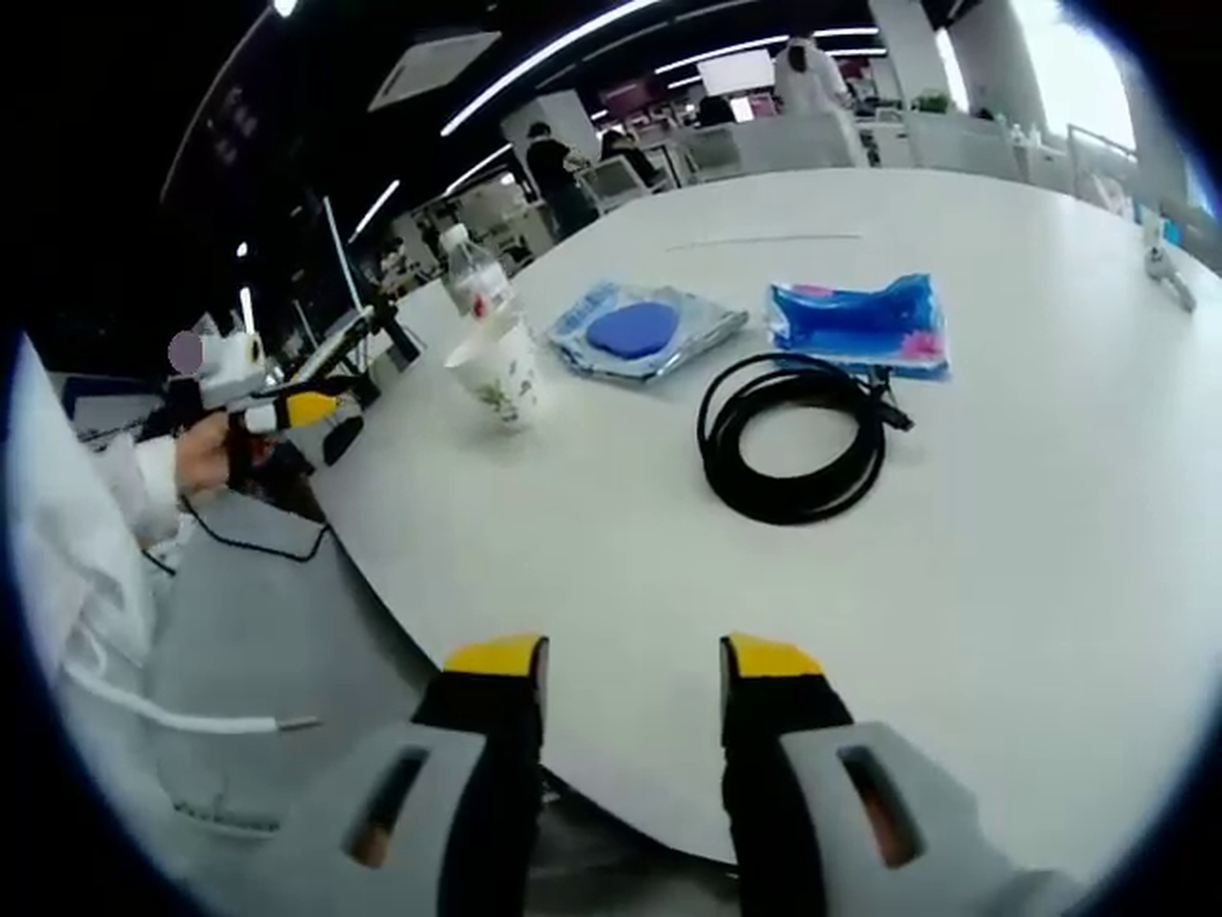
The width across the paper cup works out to 65 mm.
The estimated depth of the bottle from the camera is 396 mm.
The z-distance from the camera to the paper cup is 286 mm.
